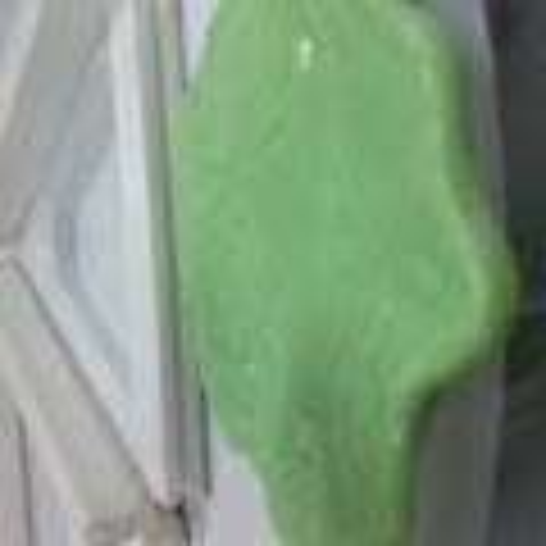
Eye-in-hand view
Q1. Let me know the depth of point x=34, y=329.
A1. 0.152 metres

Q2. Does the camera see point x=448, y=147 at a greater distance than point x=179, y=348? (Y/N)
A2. N

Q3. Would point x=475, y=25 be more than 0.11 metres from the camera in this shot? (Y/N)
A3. N

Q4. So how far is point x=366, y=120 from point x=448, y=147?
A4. 0.012 metres

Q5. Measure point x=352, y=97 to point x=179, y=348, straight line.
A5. 0.063 metres

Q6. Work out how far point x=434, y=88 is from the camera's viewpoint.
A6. 0.052 metres

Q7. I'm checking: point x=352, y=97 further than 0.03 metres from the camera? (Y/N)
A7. Y

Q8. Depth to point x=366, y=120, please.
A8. 0.060 metres

